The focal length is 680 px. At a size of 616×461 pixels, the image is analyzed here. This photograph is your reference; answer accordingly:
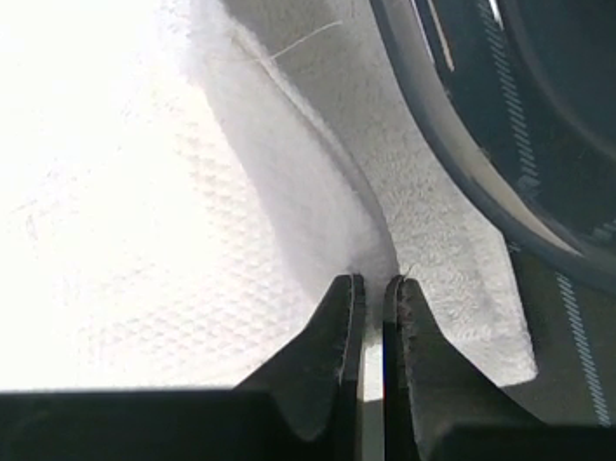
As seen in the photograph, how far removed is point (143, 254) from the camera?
0.218 m

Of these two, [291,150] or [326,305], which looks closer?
[326,305]

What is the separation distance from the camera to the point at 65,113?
0.681ft

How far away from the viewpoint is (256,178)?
18.8 cm

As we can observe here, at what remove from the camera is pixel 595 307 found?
173mm

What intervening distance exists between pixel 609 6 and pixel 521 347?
0.092 metres

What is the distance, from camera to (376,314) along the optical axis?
0.468ft

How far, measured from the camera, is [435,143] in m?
0.169

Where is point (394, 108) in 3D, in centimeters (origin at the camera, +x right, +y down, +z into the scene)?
(2.2, -3.1, 17.0)

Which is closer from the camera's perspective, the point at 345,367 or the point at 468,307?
the point at 345,367

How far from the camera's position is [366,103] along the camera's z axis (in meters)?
0.172

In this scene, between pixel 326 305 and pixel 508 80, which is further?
pixel 508 80

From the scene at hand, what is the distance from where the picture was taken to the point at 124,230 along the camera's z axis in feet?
0.711

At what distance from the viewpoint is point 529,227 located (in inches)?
6.54

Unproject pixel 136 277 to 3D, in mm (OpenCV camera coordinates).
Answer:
(-53, 15, 223)

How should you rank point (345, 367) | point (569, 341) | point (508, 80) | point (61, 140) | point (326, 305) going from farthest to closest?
point (61, 140) → point (569, 341) → point (508, 80) → point (326, 305) → point (345, 367)

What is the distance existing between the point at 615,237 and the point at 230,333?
118mm

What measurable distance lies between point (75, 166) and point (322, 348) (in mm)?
137

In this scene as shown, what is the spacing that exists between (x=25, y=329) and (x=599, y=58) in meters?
0.207

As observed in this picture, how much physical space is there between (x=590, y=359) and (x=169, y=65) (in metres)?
0.139

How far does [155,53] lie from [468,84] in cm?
8.4

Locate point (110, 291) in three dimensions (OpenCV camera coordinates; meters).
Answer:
(-0.063, 0.020, 0.229)

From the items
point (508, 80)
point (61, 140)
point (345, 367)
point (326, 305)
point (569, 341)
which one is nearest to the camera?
point (345, 367)
